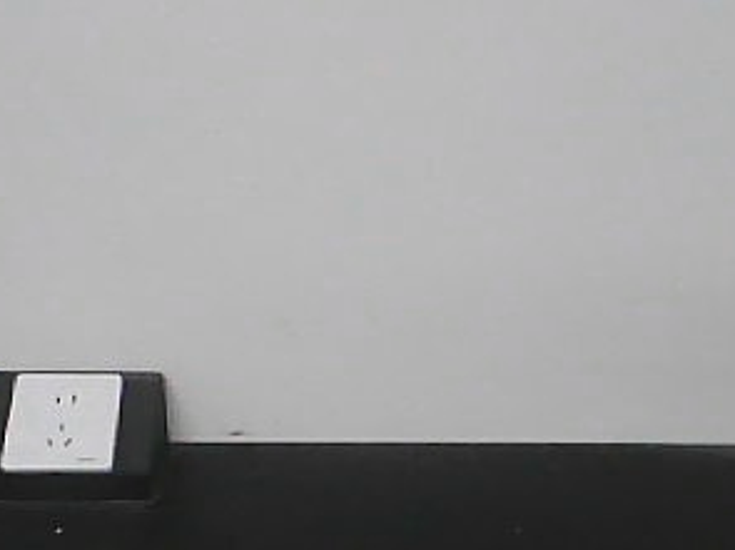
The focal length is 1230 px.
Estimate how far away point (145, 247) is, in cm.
97.2
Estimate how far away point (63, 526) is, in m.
0.95
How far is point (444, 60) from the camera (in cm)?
91.1
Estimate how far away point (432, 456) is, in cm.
104.7
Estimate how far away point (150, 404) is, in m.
0.99
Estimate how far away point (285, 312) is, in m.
1.00
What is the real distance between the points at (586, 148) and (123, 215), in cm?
36.2
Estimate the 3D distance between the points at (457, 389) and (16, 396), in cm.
36.0
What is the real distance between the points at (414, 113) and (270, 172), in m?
0.12
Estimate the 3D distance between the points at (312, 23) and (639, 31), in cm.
24.1
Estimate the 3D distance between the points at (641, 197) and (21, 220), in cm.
48.5
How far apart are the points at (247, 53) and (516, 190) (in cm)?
23.0
